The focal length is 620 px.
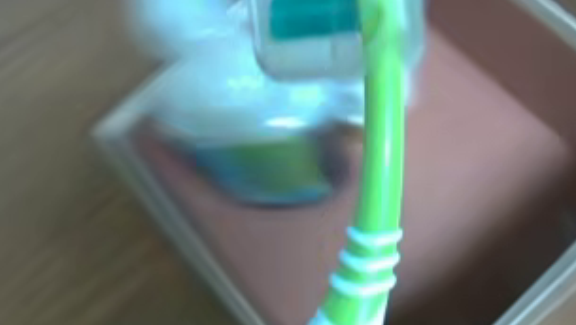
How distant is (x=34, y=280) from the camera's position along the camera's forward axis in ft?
1.221

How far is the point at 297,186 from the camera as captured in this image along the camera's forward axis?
316 mm

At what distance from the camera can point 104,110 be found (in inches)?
16.22

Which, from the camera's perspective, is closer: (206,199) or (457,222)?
(457,222)

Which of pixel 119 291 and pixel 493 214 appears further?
pixel 119 291

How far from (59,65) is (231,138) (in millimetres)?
219

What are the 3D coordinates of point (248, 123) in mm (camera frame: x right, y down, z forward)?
(-16, -16, 263)

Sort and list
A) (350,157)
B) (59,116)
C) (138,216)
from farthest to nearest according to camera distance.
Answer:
(59,116) > (138,216) > (350,157)

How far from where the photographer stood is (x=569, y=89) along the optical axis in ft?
0.968

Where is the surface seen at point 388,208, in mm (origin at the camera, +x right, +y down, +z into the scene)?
(13, 6, 80)

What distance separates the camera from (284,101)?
26.0 cm

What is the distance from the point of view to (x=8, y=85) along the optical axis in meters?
0.436

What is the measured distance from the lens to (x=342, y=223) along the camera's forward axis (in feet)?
1.131

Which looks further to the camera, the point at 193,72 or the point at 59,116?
the point at 59,116

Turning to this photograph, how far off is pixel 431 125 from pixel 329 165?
0.081 m

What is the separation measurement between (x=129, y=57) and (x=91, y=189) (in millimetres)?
96

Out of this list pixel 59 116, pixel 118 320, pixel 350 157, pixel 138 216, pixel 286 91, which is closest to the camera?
pixel 286 91

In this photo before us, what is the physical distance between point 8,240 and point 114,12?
0.564ft

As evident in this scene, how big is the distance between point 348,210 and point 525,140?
0.108m

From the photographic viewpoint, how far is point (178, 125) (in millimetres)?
283

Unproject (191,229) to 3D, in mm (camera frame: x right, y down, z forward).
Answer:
(-56, 40, 364)

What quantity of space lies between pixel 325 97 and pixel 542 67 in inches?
4.60

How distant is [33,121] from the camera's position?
1.378 feet
